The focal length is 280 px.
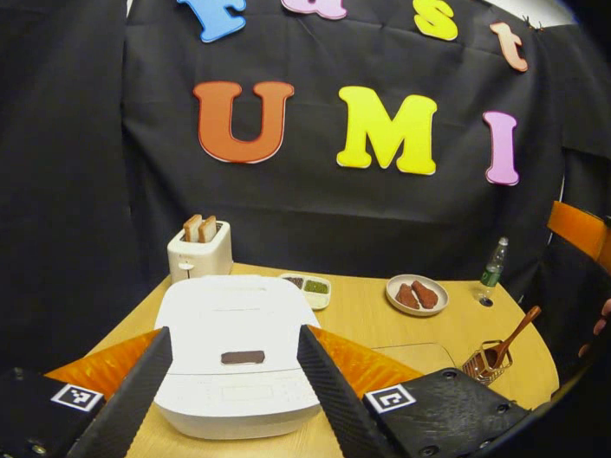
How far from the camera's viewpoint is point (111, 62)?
553 mm

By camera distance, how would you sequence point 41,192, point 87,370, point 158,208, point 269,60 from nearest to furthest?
point 87,370 < point 41,192 < point 269,60 < point 158,208

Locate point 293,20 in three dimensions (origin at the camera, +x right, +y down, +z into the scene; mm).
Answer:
(10, -750, 644)

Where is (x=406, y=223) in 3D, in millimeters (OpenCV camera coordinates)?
(339, -15, 876)

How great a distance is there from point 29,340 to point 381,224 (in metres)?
1.194

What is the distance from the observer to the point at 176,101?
0.722 meters

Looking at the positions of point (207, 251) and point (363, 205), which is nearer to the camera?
point (207, 251)

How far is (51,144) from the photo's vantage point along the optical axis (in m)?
0.464

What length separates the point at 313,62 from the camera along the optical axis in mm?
712

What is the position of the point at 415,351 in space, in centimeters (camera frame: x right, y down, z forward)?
(25.2, 29.6, 51.3)

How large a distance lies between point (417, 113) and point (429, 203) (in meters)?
0.331

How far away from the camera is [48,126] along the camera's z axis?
435mm

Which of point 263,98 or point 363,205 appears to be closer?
point 263,98

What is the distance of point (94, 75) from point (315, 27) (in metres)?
0.717

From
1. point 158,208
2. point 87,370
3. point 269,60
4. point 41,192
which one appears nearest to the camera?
point 87,370

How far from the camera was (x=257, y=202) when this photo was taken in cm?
83.9

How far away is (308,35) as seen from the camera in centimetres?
66.9

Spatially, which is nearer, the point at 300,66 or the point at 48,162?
the point at 48,162

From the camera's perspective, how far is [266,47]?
68.2 cm

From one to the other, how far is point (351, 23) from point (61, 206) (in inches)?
43.67

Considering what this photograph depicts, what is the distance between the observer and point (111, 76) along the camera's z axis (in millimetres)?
577

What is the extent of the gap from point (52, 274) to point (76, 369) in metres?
0.779

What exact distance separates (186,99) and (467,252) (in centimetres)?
115.6
